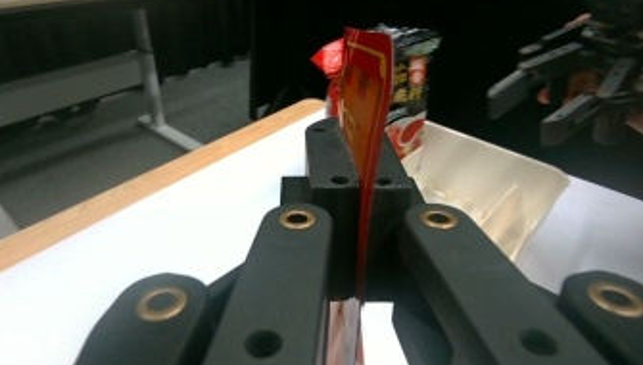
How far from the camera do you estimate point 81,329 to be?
0.357 metres

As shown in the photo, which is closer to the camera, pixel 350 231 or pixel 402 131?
pixel 350 231

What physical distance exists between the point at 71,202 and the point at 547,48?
165.0 centimetres

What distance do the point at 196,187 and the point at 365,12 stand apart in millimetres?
1010

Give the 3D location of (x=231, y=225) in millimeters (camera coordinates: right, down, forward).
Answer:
(-104, 50, 480)

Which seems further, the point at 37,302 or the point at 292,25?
the point at 292,25

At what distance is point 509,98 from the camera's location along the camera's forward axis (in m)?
0.344

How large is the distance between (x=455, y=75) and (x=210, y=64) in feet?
6.591

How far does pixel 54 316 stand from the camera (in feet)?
1.201

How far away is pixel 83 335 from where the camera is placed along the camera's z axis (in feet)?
1.158

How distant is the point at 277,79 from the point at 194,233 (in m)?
1.329

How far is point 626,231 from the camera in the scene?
1.661 ft

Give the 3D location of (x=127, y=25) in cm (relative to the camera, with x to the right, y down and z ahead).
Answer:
(-103.4, -83.4, 217.3)

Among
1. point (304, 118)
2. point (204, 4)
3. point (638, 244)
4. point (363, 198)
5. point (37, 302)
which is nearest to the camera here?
point (363, 198)

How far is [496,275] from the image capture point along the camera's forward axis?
0.200 feet

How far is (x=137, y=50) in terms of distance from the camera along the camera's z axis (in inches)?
69.74

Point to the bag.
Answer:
(361, 123)

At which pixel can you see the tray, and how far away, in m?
(484, 181), 0.494 m

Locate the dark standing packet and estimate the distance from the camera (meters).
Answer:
[411,77], 0.471 meters

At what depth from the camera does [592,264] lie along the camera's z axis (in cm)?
45.7
